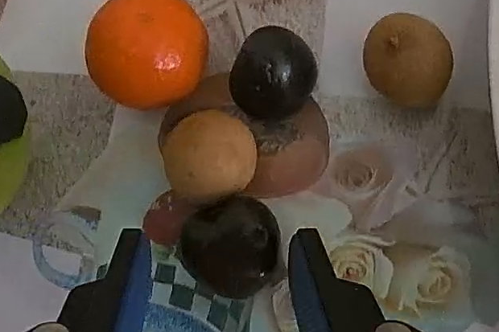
<question>If you slide a card upward over the picture from the bottom, which of the tan round fruit at (208, 153) or the dark plum disappears later?
A: the dark plum
B: the tan round fruit</question>
<answer>B</answer>
<question>If the image is revealed gradually from the bottom up, which of the tan round fruit at (208, 153) or the dark plum appears first?
A: the dark plum
B: the tan round fruit</question>
<answer>A</answer>
